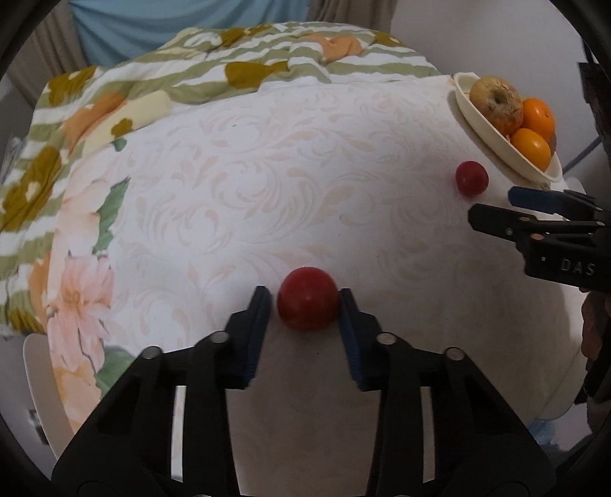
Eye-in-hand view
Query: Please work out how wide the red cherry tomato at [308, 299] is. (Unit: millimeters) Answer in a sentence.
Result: To fit around the red cherry tomato at [308, 299], the fingers should spread 29 millimetres.
